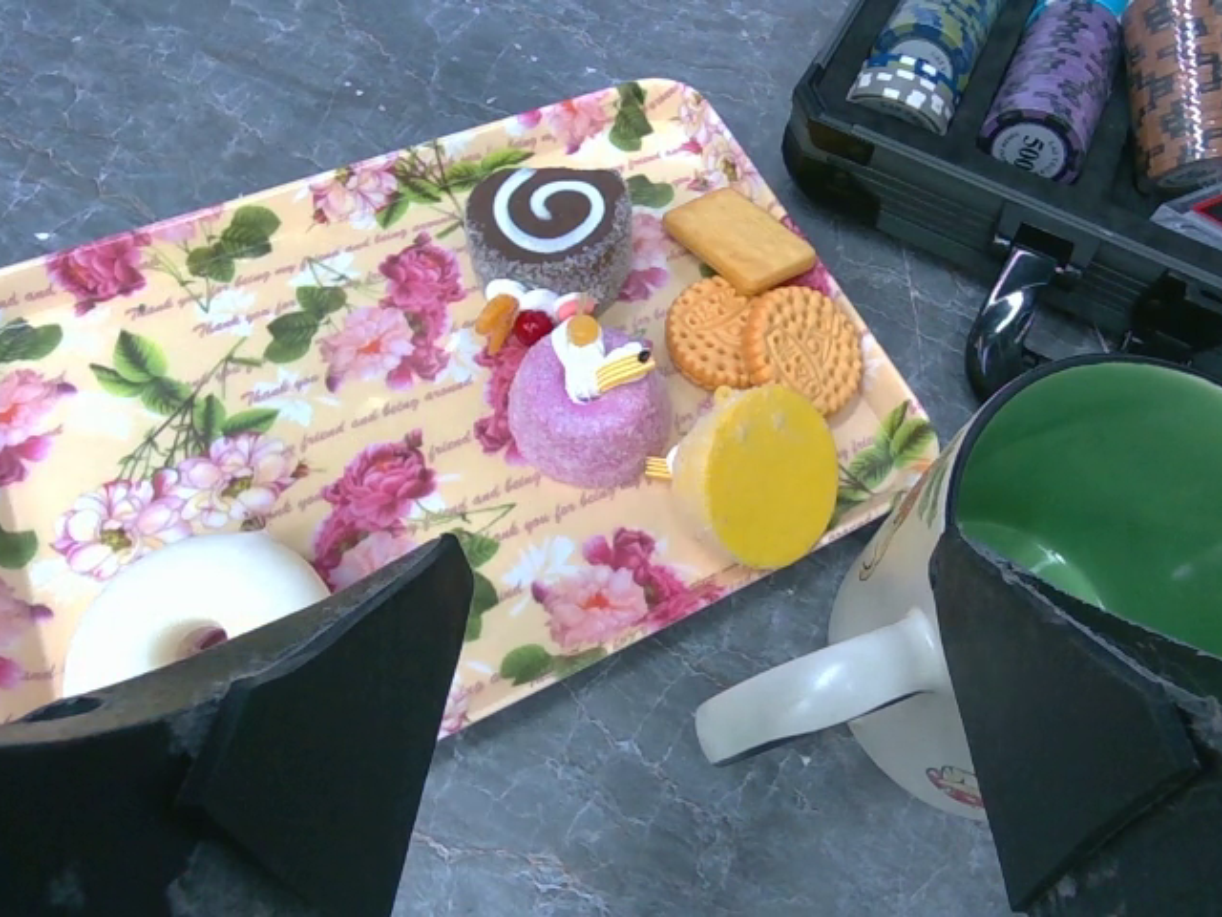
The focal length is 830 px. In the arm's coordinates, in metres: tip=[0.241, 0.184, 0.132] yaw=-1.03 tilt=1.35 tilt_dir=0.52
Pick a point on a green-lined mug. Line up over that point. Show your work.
Green-lined mug: pixel (1125, 478)
Going straight down, the gripper lands at: (662, 688)
Gap right in the picture ≈ 0.126 m
Gap up in the picture ≈ 0.047 m
Picture right, in the arm's axes = (cos(yaw), sin(yaw)) = (cos(-1.03), sin(-1.03)) = (0.515, -0.857)
Picture up, in the arm's axes = (-sin(yaw), cos(yaw)) = (0.857, 0.515)
Move = gap right · picture right + gap up · picture up = 0.126 · (0.515, -0.857) + 0.047 · (0.857, 0.515) = (0.105, -0.084) m
New position = tip + move = (0.241, 0.184) + (0.105, -0.084) = (0.346, 0.100) m
Distance to move = √(0.105² + (-0.084)²) = 0.134 m
Lined up before the move (within 0.02 m)? 0.134 ≥ 0.02, so no
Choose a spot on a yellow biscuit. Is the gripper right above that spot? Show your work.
Yellow biscuit: pixel (799, 344)
Going straight down, the gripper lands at: (662, 688)
Gap right in the picture ≈ 0.044 m
Gap up in the picture ≈ 0.114 m
Picture right, in the arm's axes = (cos(yaw), sin(yaw)) = (cos(-1.03), sin(-1.03)) = (0.515, -0.857)
Picture up, in the arm's axes = (-sin(yaw), cos(yaw)) = (0.857, 0.515)
Move = gap right · picture right + gap up · picture up = 0.044 · (0.515, -0.857) + 0.114 · (0.857, 0.515) = (0.120, 0.021) m
New position = tip + move = (0.241, 0.184) + (0.120, 0.021) = (0.361, 0.205) m
Distance to move = √(0.120² + 0.021²) = 0.122 m
Lined up (within 0.02 m)? 0.122 ≥ 0.02, so no
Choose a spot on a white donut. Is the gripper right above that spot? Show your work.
White donut: pixel (226, 581)
Going straight down, the gripper lands at: (662, 688)
Gap right in the picture ≈ -0.122 m
Gap up in the picture ≈ 0.020 m
Picture right, in the arm's axes = (cos(yaw), sin(yaw)) = (cos(-1.03), sin(-1.03)) = (0.515, -0.857)
Picture up, in the arm's axes = (-sin(yaw), cos(yaw)) = (0.857, 0.515)
Move = gap right · picture right + gap up · picture up = -0.122 · (0.515, -0.857) + 0.020 · (0.857, 0.515) = (-0.046, 0.115) m
New position = tip + move = (0.241, 0.184) + (-0.046, 0.115) = (0.195, 0.299) m
Distance to move = √((-0.046)² + 0.115²) = 0.124 m
Lined up (within 0.02 m)? 0.124 ≥ 0.02, so no
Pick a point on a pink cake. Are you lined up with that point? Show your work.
Pink cake: pixel (590, 440)
Going straight down, the gripper lands at: (662, 688)
Gap right in the picture ≈ -0.026 m
Gap up in the picture ≈ 0.072 m
Picture right, in the arm's axes = (cos(yaw), sin(yaw)) = (cos(-1.03), sin(-1.03)) = (0.515, -0.857)
Picture up, in the arm's axes = (-sin(yaw), cos(yaw)) = (0.857, 0.515)
Move = gap right · picture right + gap up · picture up = -0.026 · (0.515, -0.857) + 0.072 · (0.857, 0.515) = (0.048, 0.059) m
New position = tip + move = (0.241, 0.184) + (0.048, 0.059) = (0.289, 0.243) m
Distance to move = √(0.048² + 0.059²) = 0.076 m
Lined up (within 0.02 m)? 0.076 ≥ 0.02, so no
